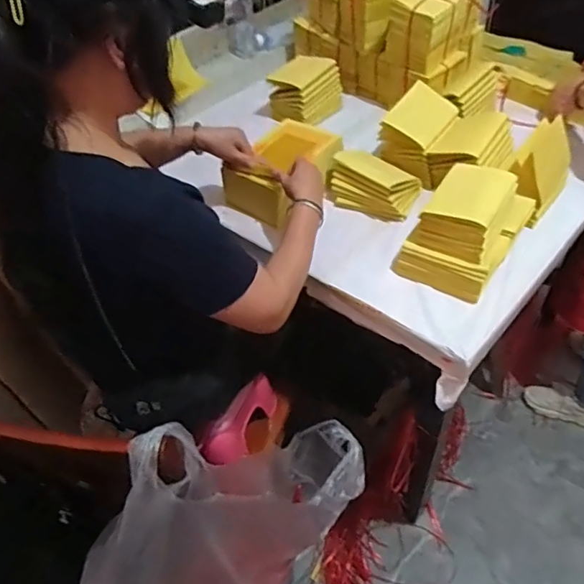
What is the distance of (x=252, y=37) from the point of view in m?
1.47

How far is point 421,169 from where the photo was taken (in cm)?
109.8

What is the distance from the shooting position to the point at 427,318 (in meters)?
0.91

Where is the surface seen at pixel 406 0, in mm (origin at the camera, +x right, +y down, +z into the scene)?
(251, -631, 1161)

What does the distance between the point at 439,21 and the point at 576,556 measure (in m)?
1.36

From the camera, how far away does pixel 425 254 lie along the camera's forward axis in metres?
0.90

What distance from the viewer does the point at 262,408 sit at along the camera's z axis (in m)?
1.21

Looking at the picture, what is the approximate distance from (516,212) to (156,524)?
0.78 metres

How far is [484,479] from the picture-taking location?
58.02 inches

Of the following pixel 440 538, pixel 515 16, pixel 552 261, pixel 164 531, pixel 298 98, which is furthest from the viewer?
pixel 515 16

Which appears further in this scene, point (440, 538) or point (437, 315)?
point (440, 538)

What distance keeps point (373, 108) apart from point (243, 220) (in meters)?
0.55

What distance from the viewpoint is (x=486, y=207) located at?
2.845 feet

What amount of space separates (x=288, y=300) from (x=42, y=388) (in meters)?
0.63

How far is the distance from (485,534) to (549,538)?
169 mm

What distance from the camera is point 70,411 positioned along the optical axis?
1111 millimetres

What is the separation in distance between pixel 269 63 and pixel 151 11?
954mm

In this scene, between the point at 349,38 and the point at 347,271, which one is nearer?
the point at 347,271

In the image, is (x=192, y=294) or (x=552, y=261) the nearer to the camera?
(x=192, y=294)

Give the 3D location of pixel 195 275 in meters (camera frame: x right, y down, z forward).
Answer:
(-0.152, -0.025, 0.837)

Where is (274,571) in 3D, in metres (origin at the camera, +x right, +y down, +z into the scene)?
(-0.035, 0.551, 1.005)

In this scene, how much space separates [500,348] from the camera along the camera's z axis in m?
1.67

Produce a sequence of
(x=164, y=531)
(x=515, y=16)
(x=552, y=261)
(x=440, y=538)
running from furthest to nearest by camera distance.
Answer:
(x=515, y=16) → (x=440, y=538) → (x=552, y=261) → (x=164, y=531)
